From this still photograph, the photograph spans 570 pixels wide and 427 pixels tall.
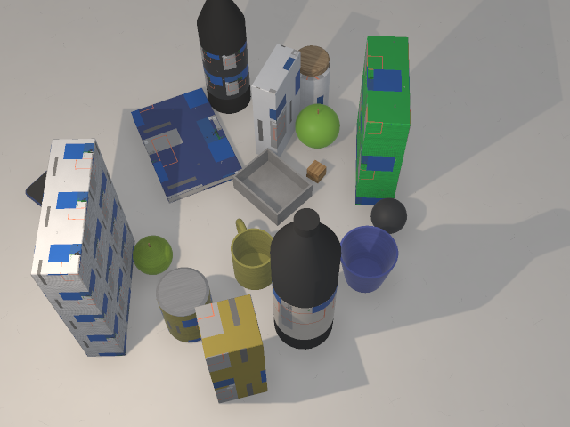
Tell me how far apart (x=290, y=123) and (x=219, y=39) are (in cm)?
18.8

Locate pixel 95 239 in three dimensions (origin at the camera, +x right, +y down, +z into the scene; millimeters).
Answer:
(-238, 33, 954)

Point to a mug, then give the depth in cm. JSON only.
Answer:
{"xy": [251, 253], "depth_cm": 119.1}

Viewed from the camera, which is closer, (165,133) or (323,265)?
(323,265)

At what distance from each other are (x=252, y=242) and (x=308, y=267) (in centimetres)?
27.2

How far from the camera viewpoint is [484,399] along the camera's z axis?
1.077 meters

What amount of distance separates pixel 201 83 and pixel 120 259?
1.359 feet

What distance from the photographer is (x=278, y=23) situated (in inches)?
56.64

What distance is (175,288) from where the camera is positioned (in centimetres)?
104.7

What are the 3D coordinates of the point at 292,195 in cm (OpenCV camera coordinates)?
(1.2, -3.0, 124.5)

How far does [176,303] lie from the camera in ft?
3.397

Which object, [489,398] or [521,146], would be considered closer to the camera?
[489,398]

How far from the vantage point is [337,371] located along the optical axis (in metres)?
1.099

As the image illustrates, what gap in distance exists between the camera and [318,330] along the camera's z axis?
106.3cm

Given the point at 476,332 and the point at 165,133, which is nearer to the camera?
the point at 476,332

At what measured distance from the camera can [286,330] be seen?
3.516 ft

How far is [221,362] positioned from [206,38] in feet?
1.700

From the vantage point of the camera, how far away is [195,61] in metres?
1.394
